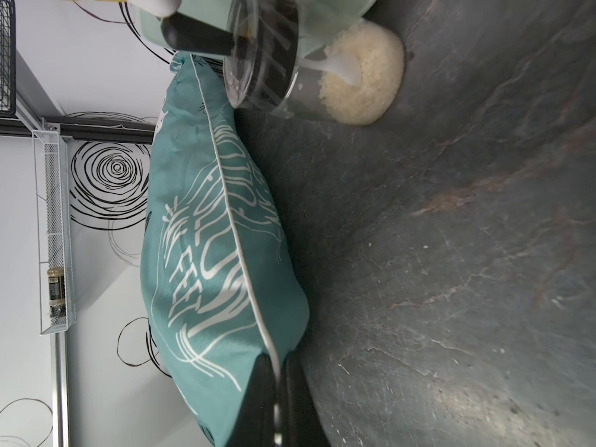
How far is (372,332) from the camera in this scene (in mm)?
216

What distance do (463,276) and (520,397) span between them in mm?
58

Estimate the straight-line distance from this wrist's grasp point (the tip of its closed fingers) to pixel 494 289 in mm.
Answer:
122

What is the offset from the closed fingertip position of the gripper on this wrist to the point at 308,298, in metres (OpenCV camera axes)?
(0.019, 0.031, 0.199)

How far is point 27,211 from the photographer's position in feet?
1.920

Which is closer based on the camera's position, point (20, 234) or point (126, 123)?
point (20, 234)

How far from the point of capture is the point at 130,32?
44.1 cm

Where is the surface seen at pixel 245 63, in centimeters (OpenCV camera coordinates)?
(-2.9, -8.3, 13.6)

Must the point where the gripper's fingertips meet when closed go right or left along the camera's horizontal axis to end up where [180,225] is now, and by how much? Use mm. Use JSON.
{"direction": "left", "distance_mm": 113}

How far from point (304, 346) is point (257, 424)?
26.5 centimetres

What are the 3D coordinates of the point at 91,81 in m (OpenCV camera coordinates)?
(-0.480, -0.308, 0.539)

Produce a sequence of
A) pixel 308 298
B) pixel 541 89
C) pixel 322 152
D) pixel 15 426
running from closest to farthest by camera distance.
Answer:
1. pixel 541 89
2. pixel 322 152
3. pixel 308 298
4. pixel 15 426

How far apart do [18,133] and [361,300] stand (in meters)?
0.895

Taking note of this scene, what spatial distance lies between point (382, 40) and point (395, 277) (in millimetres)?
152

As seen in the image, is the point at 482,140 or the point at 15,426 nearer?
the point at 482,140

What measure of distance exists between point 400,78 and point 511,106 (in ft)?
0.229

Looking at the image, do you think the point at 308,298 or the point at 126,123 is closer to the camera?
the point at 308,298

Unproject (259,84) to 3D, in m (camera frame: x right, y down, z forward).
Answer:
(-0.022, -0.072, 0.137)

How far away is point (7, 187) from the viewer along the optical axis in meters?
0.572

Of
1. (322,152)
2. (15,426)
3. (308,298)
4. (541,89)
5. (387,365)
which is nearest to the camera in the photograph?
(541,89)

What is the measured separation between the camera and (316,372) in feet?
0.957

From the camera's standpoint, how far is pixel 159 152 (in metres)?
0.357

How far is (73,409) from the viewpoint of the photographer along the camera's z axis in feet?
1.938

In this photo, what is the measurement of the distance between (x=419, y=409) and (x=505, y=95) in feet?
0.619

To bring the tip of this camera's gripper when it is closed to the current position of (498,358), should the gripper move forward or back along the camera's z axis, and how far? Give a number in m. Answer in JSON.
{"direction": "forward", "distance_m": 0.048}

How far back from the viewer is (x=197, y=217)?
233mm

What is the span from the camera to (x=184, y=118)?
35.0 centimetres
